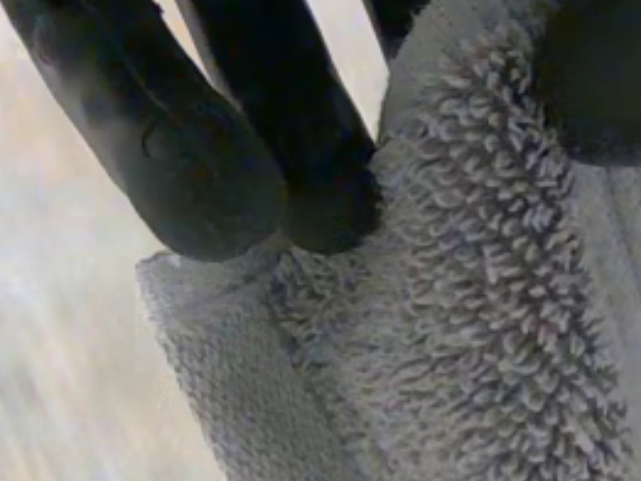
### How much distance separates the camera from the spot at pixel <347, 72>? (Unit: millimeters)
about 562 mm

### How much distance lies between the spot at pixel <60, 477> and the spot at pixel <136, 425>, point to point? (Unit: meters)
about 0.047 m

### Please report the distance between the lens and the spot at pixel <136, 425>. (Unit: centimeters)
about 54.2 cm

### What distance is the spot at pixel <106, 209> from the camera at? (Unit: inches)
about 21.9 in

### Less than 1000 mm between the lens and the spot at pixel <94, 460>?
yes

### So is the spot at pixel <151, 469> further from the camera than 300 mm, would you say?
yes

